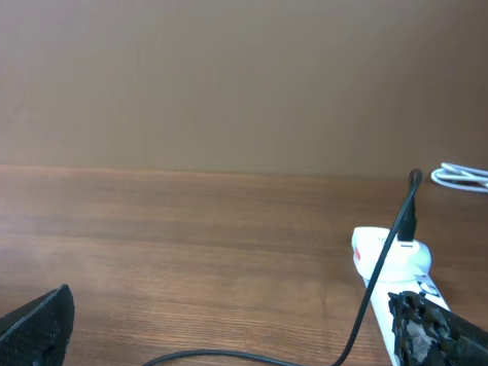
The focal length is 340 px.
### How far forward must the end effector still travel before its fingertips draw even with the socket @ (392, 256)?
Close to 0.202 m.

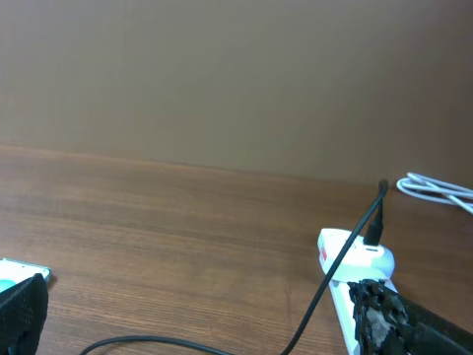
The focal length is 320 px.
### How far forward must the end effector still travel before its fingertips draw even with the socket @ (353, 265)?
Close to 0.191 m.

